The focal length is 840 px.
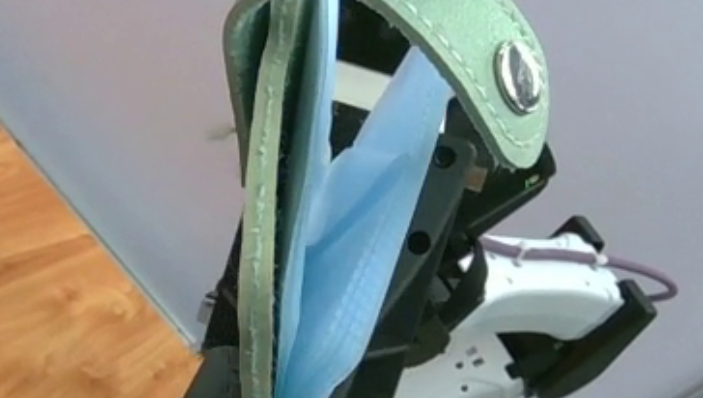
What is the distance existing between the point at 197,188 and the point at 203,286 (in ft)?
0.392

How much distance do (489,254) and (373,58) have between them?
0.738 ft

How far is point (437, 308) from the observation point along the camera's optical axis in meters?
0.441

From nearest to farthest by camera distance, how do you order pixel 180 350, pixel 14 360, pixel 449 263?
pixel 449 263 → pixel 14 360 → pixel 180 350

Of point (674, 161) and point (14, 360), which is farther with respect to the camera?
point (674, 161)

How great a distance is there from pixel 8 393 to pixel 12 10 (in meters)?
0.520

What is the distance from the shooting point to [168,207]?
99.1 cm

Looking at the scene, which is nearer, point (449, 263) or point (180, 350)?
point (449, 263)

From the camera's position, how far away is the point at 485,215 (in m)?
0.393

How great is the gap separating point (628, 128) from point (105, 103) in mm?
582

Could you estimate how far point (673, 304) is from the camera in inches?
33.88

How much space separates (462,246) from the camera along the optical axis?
1.364ft

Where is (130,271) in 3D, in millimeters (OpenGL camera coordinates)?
(-272, -89, -1000)

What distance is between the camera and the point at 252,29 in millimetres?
110

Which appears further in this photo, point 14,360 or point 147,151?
point 147,151

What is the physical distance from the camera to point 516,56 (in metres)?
0.116

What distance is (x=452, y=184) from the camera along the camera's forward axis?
0.293 meters

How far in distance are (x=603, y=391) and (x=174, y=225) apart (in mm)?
517

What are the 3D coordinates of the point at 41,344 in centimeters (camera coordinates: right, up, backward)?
(-28.9, -13.5, -74.5)

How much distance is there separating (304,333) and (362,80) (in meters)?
0.214

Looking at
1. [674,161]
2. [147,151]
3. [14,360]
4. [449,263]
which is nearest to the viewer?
[449,263]

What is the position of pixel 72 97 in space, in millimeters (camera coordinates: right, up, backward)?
(-340, 123, -996)

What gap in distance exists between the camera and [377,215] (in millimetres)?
128
